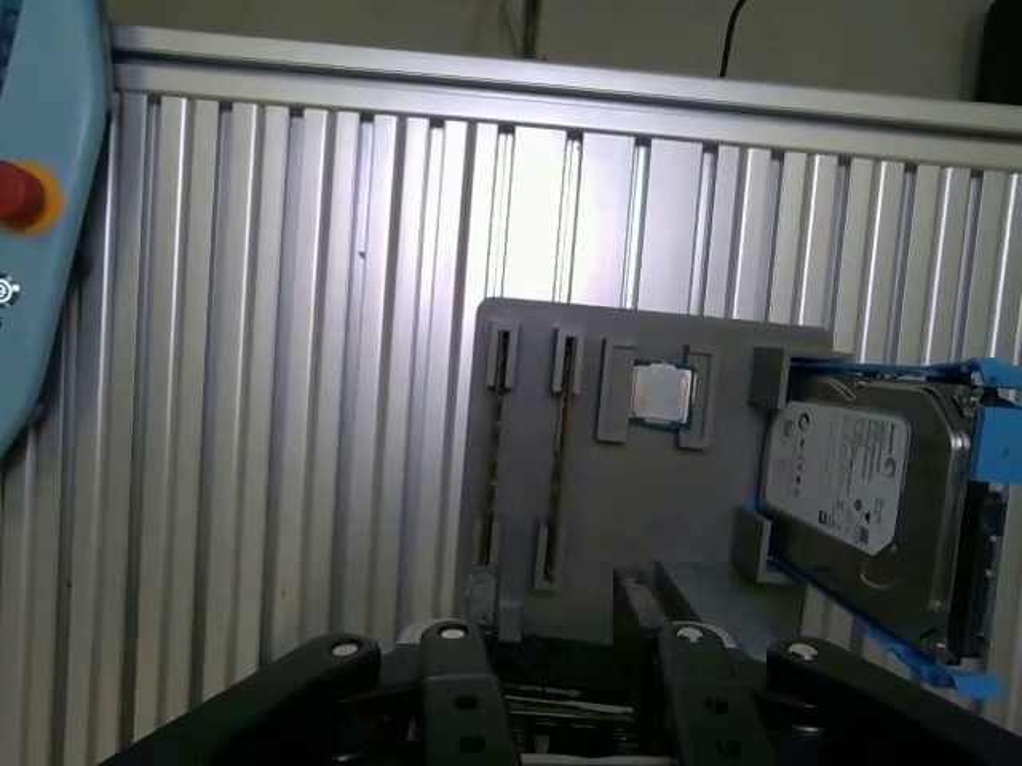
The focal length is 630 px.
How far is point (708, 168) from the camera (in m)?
0.36
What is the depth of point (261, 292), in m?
0.36
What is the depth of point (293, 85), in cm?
35.3
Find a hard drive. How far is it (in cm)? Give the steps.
Position in the image: (874, 501)
Edges: (867, 614), (897, 378)
Apparent size = sqrt((897 - 867)^2 + (614 - 378)^2) = 238 px
Actual size ≈ 9.8 cm
Distance = focal length * actual size / apparent size = 630 * 9.8 / 238 = 25.9 cm
